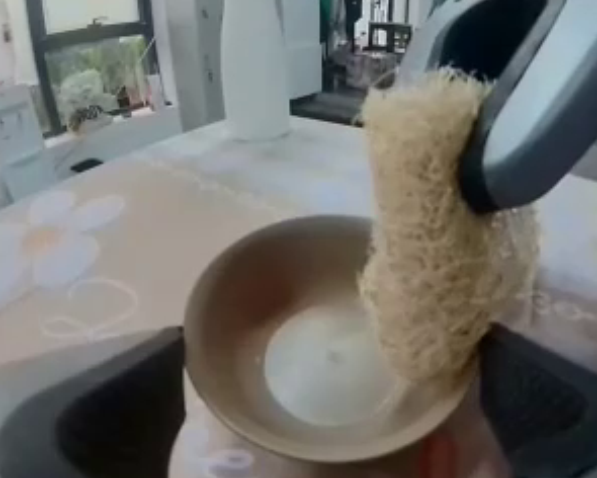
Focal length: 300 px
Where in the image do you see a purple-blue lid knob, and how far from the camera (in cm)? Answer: This image doesn't seem to have a purple-blue lid knob in it.
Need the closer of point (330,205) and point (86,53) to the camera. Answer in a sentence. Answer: Between point (330,205) and point (86,53), the one closer to the camera is point (330,205).
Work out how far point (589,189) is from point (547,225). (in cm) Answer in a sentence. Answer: Measured point to point, point (589,189) and point (547,225) are 12.0cm apart.
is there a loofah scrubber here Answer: yes
